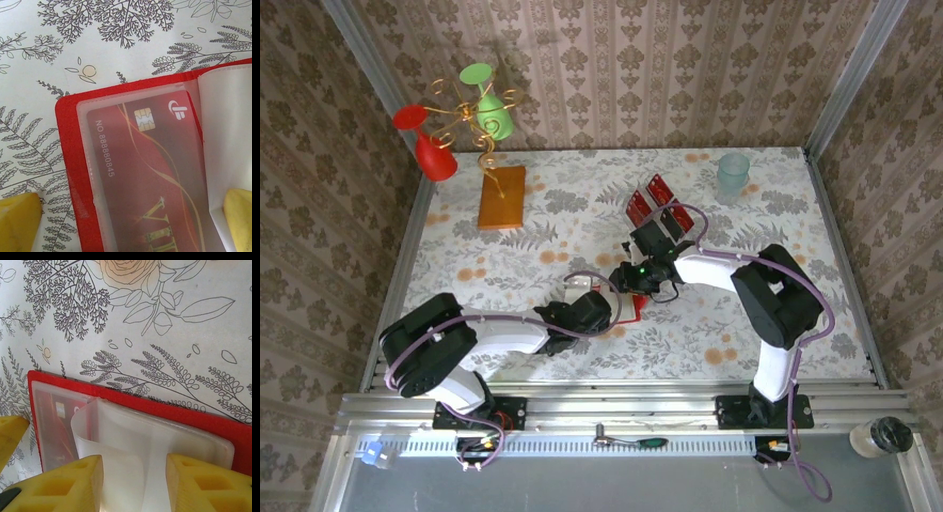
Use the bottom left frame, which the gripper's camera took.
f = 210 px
Gripper needs to face the card holder at <246, 443>. What's the shift across and up/down? In m, please. A rough figure will do.
0.04 right and 0.02 up

The card holder at <246, 443> — depth? In m, please. A rough figure will do. Just the number.
0.08

